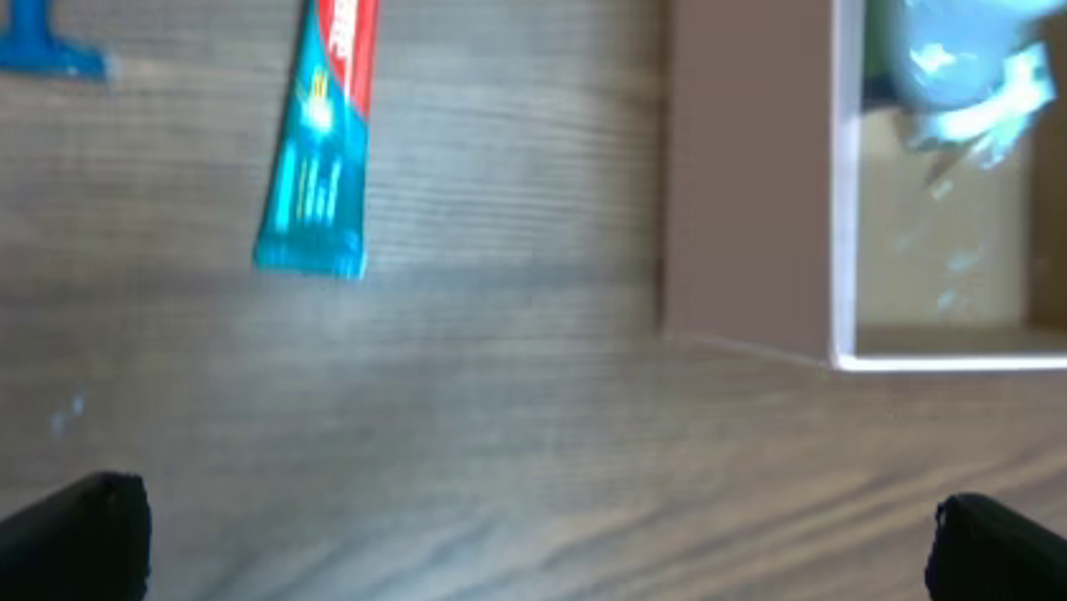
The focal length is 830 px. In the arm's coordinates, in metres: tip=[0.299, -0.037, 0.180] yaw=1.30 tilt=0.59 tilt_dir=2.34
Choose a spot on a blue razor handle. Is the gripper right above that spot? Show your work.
Blue razor handle: at (29, 51)
Spot straight below the gripper: (350, 354)
Gap right in the image ≈ -0.095 m
Gap up in the image ≈ 0.090 m
Image right, in the arm's axes = (cos(yaw), sin(yaw)) = (cos(1.30), sin(1.30)) = (0.267, 0.964)
Image up, in the arm's axes = (-sin(yaw), cos(yaw)) = (-0.964, 0.267)
Move = gap right × image right + gap up × image up = -0.095 × (0.267, 0.964) + 0.090 × (-0.964, 0.267) = (-0.112, -0.068) m
Goal = tip + move = (0.299, -0.037) + (-0.112, -0.068) = (0.187, -0.105) m
Distance to move = √((-0.112)² + (-0.068)²) = 0.131 m
Lined up (within 0.02 m)? 0.131 ≥ 0.02, so no
